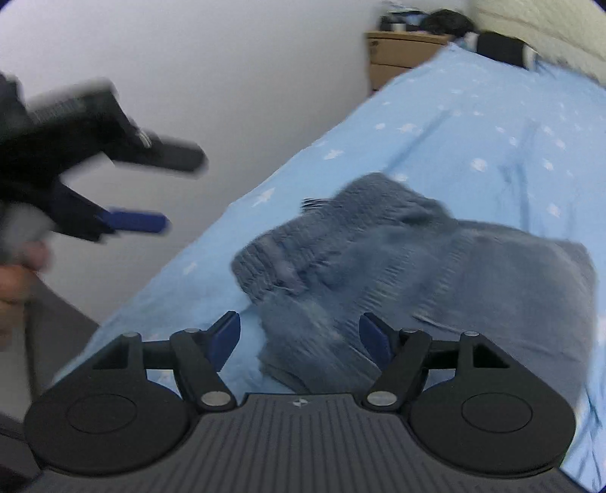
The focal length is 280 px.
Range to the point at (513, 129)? 18.0 in.
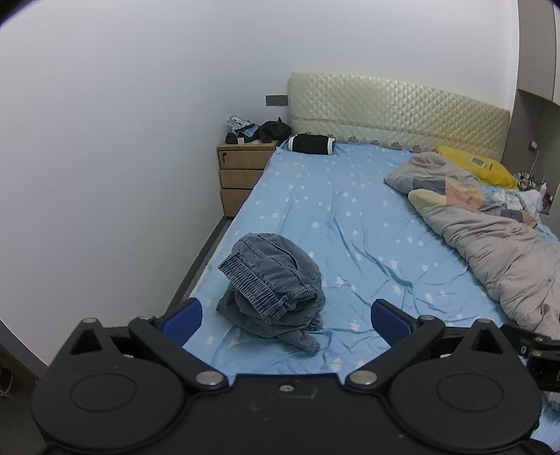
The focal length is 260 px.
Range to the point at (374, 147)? 65.5 in.
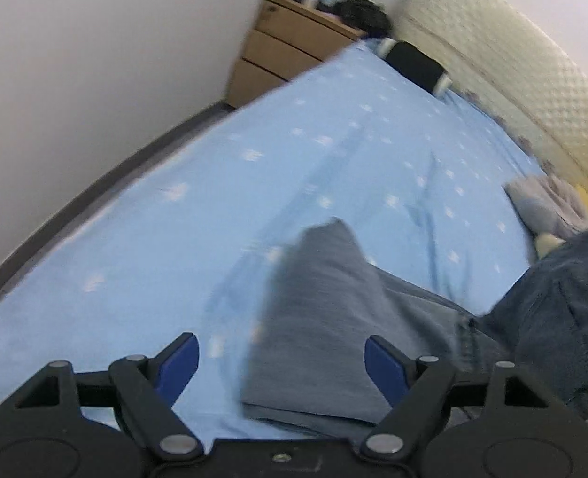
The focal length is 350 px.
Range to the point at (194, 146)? 19.9 in.
